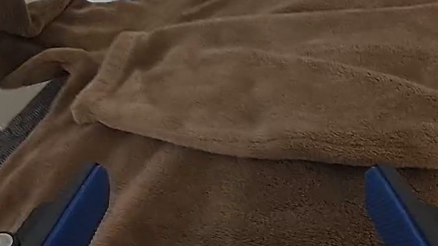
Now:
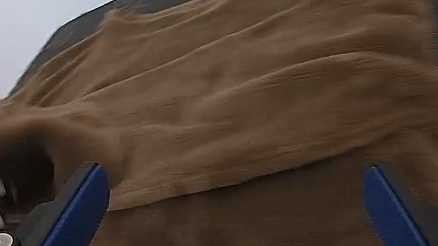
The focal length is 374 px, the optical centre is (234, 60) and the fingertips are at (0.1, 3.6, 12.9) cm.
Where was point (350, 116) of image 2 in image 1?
out of view
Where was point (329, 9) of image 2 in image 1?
out of view
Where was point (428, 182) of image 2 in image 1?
out of view
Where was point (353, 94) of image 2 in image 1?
out of view
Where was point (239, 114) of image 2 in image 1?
out of view
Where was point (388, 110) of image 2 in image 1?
out of view
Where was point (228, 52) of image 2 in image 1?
out of view
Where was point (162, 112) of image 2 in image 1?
[397, 62]
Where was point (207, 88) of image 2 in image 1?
out of view
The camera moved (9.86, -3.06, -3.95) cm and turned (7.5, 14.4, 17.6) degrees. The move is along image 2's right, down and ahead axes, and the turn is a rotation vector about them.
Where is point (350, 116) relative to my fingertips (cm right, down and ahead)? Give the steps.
In image 1: out of view, so can't triangulate
Depth ≈ 19.8 cm
Right of the camera ≈ 6.5 cm
Down from the camera ≈ 3.1 cm
From the fingertips = (right, down, depth) - fingertips = (6.5, 3.1, 19.8) - (0.1, 3.6, 12.9) = (6.4, -0.5, 6.9) cm
Between the fingers? no
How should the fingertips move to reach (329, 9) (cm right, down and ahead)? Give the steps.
In image 1: out of view, so can't triangulate
Depth ≈ 28.3 cm
Right of the camera ≈ 7.5 cm
Down from the camera ≈ -4.0 cm
From the fingertips = (right, down, depth) - fingertips = (7.5, -4.0, 28.3) - (0.1, 3.6, 12.9) = (7.4, -7.6, 15.4) cm
Between the fingers? no
